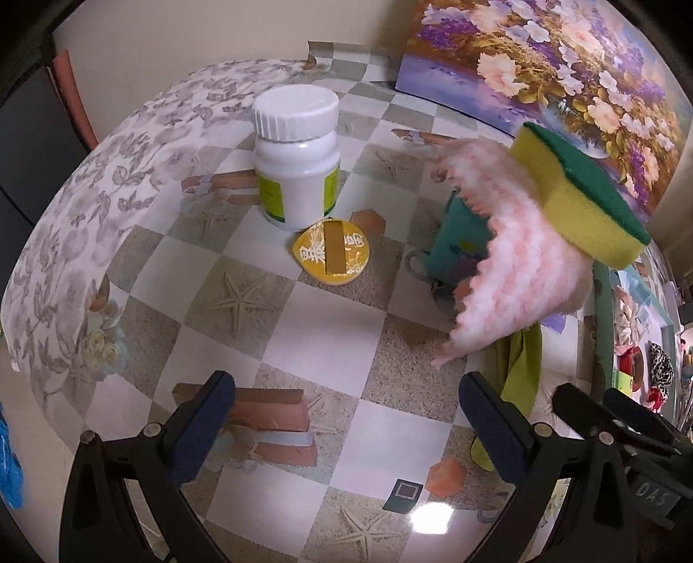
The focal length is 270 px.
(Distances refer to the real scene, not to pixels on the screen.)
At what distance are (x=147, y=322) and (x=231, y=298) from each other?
0.075 meters

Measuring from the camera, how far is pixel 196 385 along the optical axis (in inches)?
5.97

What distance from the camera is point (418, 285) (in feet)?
0.636

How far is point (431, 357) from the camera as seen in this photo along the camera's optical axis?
0.564 ft

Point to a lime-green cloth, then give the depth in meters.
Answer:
[515,368], 0.152 meters

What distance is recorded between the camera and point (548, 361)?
0.578 feet

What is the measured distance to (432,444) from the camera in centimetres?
14.9

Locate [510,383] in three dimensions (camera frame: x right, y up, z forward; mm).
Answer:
(111, -58, 147)

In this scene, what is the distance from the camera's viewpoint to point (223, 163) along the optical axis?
232mm

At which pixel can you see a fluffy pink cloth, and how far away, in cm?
(515, 269), 9.6 cm

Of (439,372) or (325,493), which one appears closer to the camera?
(325,493)

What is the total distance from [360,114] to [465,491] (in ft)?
1.329

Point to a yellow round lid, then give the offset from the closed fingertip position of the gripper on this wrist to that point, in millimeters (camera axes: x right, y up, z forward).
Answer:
(331, 251), offset (-9, 66, 48)

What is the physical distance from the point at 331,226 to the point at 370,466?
6.49 inches

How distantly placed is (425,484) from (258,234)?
0.221 m

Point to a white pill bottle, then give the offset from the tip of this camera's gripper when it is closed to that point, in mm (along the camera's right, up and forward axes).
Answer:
[297,151], offset (-27, 117, 2)

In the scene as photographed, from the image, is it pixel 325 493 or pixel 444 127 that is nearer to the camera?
pixel 325 493

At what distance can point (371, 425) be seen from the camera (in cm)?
15.2

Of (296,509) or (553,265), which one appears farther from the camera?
(296,509)

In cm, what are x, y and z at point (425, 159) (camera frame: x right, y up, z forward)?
(8.9, 15.1, 25.4)

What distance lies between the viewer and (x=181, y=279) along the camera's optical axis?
7.05 inches
